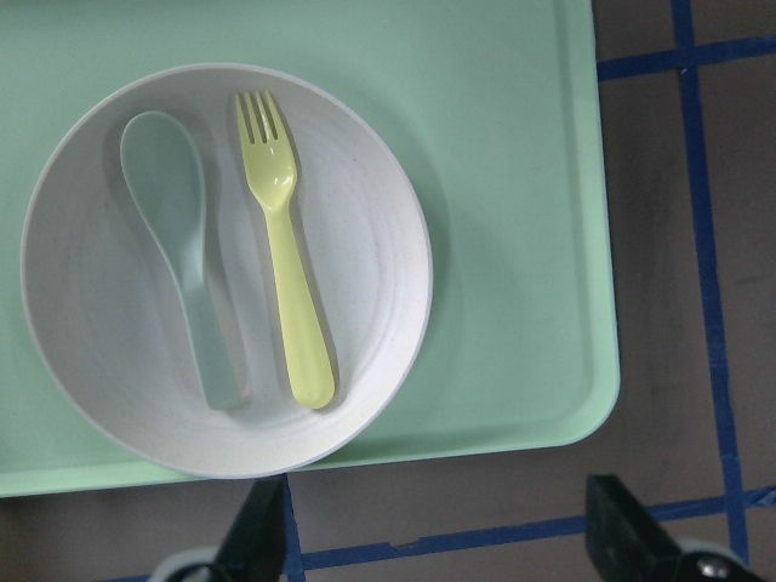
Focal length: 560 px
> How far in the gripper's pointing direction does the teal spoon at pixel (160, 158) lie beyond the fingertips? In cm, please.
12.8 centimeters
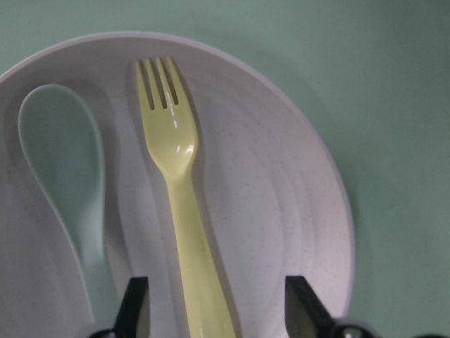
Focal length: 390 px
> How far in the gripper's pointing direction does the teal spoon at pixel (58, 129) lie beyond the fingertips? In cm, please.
3.6 centimeters
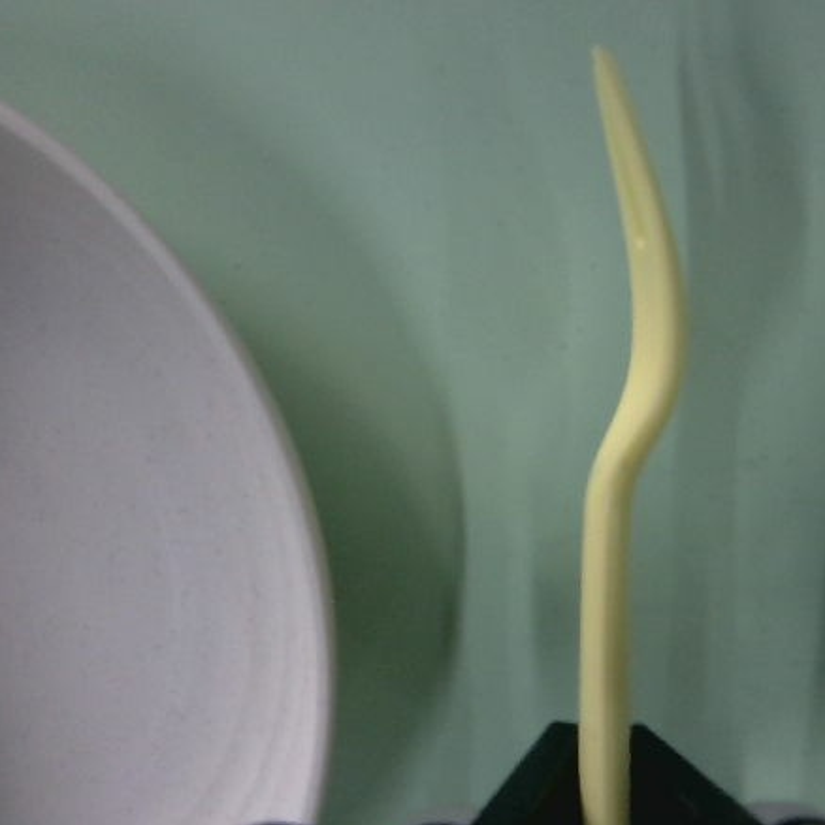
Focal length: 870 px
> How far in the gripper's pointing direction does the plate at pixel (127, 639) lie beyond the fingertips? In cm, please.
1.3 centimeters
